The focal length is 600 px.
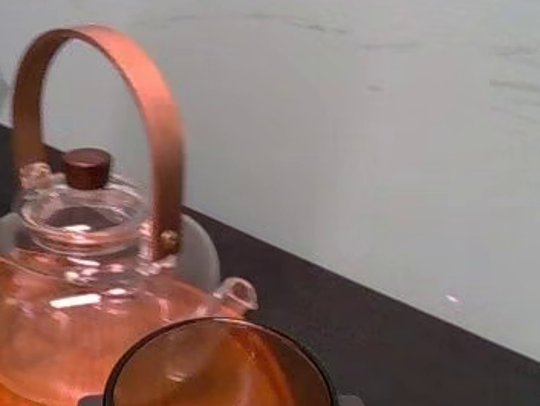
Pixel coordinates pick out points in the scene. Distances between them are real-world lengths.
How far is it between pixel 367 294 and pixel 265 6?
9.16 inches

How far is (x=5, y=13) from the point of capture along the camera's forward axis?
0.730 metres

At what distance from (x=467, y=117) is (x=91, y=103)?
1.364 feet

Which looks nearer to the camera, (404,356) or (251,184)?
(404,356)

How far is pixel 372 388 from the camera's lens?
354mm

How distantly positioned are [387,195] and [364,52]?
10.1 cm

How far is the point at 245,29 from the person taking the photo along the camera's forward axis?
49.4 centimetres

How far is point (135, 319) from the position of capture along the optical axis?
28.6cm

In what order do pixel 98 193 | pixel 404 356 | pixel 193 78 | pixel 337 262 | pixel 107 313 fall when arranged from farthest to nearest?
pixel 193 78
pixel 337 262
pixel 404 356
pixel 98 193
pixel 107 313

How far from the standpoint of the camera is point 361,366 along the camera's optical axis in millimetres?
372

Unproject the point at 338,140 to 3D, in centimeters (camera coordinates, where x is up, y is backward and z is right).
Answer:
(4.6, -46.0, 5.0)

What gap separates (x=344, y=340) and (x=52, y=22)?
497 mm

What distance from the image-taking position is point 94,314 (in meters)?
0.282

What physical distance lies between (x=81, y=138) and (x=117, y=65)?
1.448ft

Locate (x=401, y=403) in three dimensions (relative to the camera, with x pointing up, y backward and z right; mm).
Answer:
(-113, -343, 73)

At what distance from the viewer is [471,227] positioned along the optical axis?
411mm

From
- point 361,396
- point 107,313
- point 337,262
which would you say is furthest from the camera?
point 337,262

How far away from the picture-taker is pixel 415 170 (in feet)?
1.400

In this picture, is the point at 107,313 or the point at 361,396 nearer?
the point at 107,313

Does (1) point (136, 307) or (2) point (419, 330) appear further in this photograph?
(2) point (419, 330)

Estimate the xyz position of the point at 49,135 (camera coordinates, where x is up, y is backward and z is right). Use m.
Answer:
(0.084, -0.725, -0.272)

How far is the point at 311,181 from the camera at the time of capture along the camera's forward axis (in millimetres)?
486

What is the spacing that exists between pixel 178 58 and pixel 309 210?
0.188 metres
